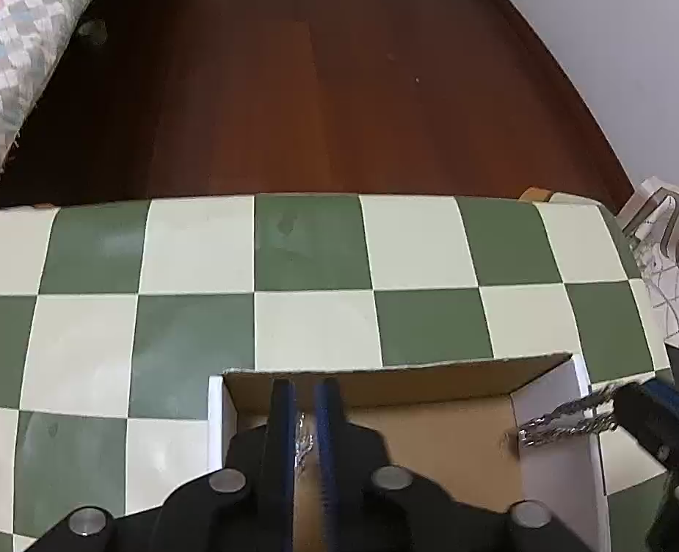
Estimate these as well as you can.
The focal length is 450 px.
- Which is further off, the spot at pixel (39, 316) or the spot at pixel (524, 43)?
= spot at pixel (524, 43)
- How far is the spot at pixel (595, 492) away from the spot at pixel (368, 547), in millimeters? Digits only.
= 179
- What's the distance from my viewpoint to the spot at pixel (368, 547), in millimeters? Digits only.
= 64
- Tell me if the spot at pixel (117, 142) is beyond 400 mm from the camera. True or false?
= true
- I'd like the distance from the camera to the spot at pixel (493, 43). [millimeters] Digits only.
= 1317
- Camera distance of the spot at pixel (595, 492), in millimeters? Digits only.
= 178
